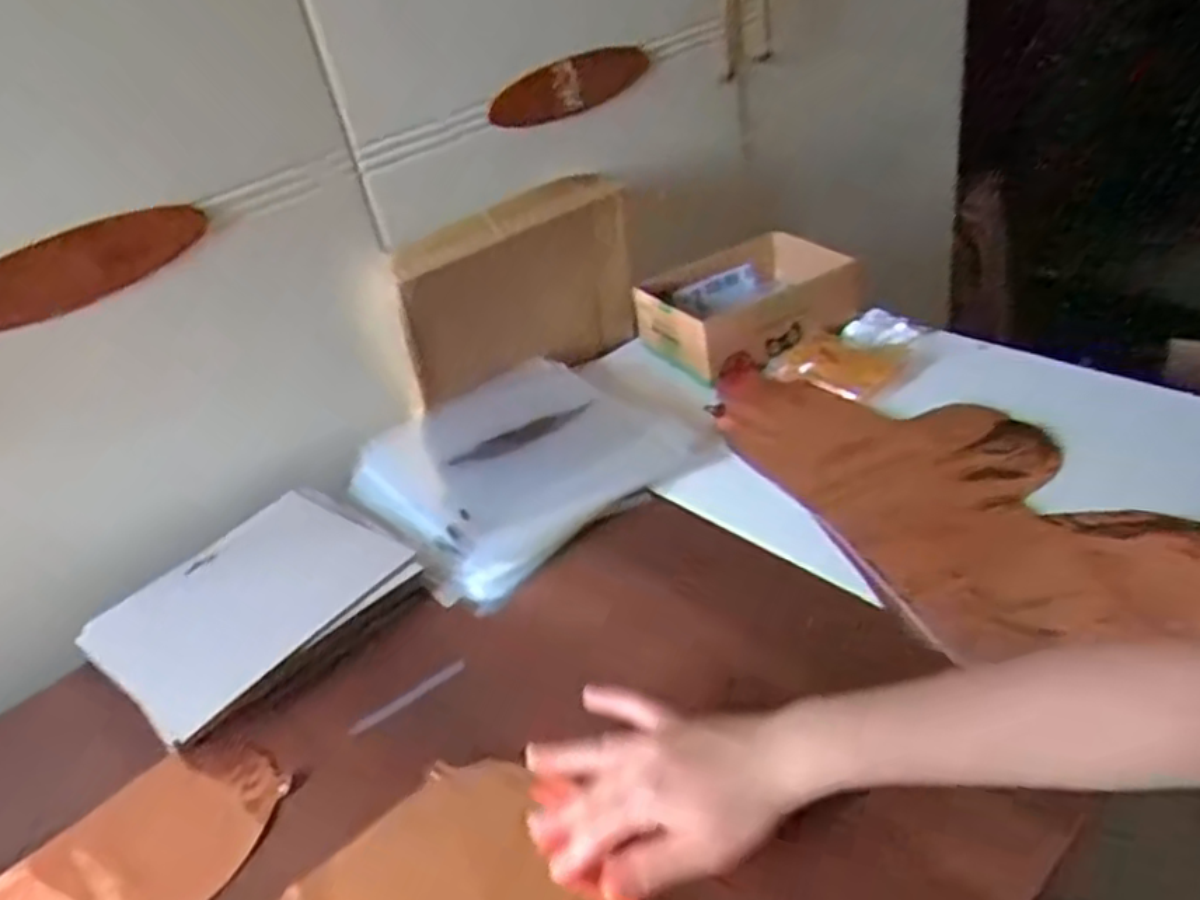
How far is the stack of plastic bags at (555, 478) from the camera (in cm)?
75.4
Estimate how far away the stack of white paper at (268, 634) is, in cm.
64.6
